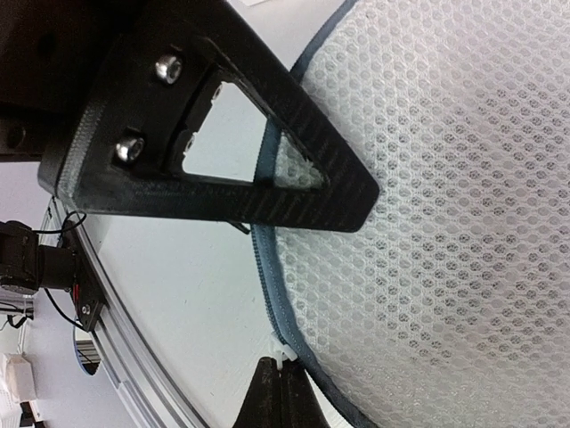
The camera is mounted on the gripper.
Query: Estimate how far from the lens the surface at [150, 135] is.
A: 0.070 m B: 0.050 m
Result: A
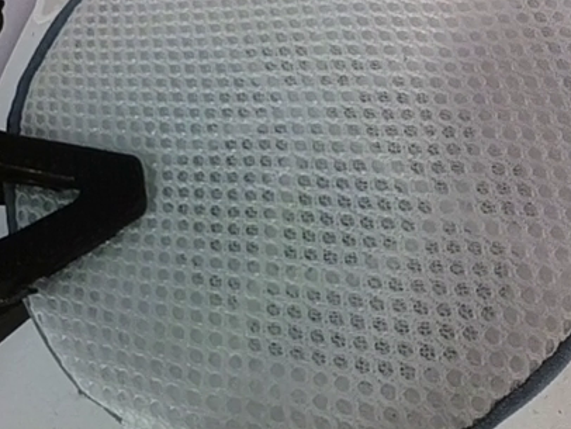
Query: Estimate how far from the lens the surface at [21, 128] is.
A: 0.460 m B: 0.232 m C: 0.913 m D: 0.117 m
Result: D
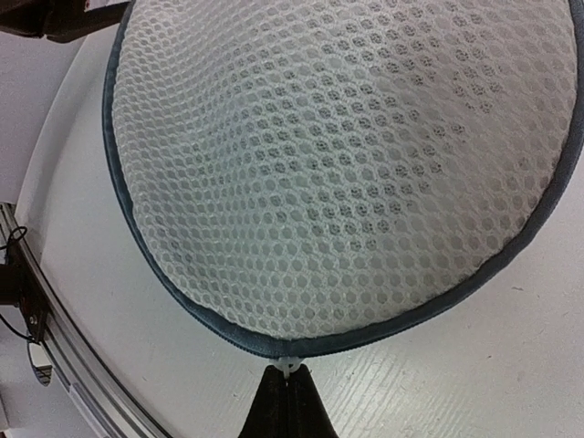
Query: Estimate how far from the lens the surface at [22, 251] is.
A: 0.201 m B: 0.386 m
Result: B
